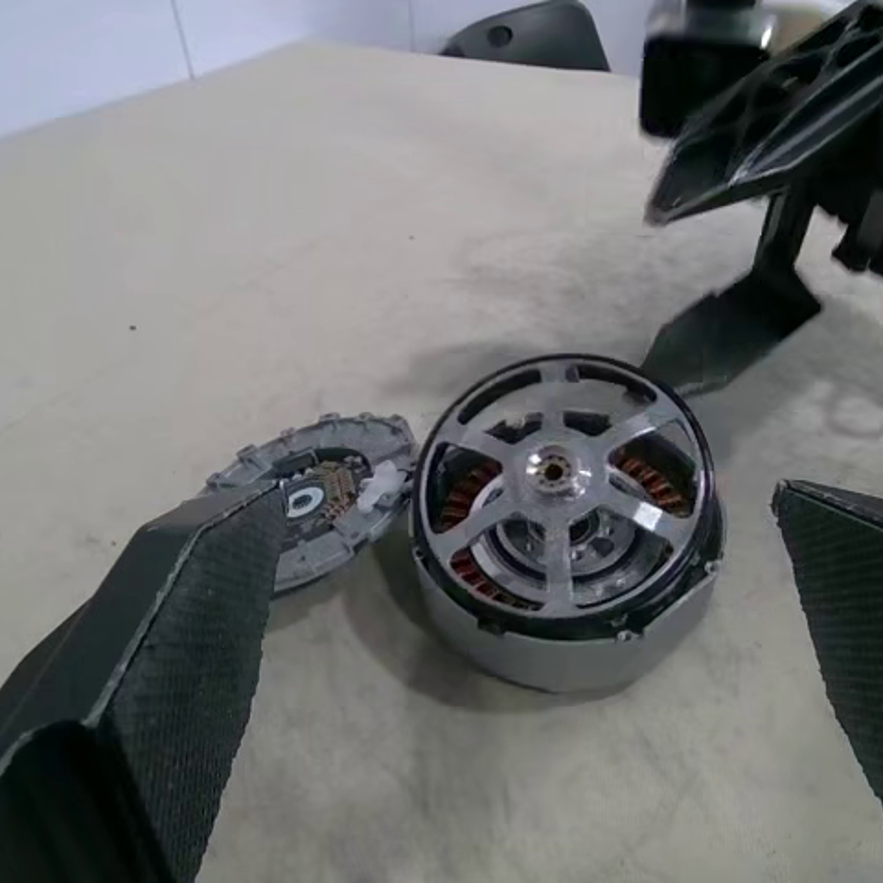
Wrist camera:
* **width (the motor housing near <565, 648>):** 8 centimetres
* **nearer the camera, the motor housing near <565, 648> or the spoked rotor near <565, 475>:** the motor housing
